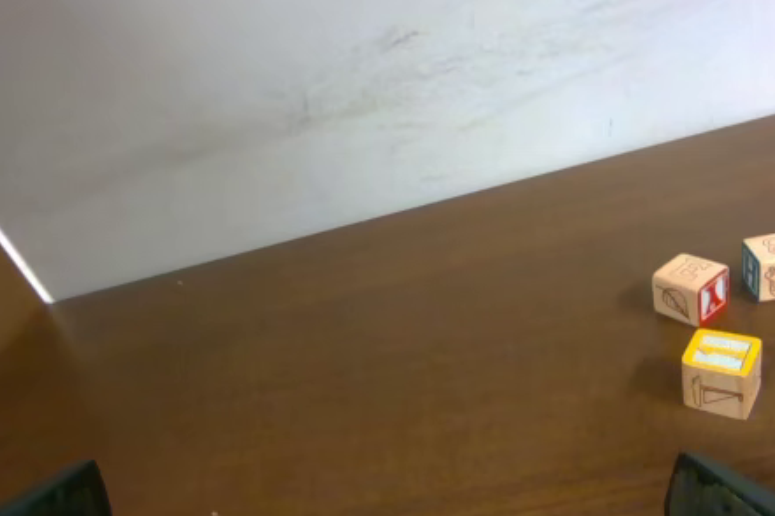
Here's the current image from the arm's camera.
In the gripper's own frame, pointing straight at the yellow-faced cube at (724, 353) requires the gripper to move down.
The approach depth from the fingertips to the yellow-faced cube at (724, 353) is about 0.170 m.
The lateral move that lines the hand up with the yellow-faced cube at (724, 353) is 0.168 m right.
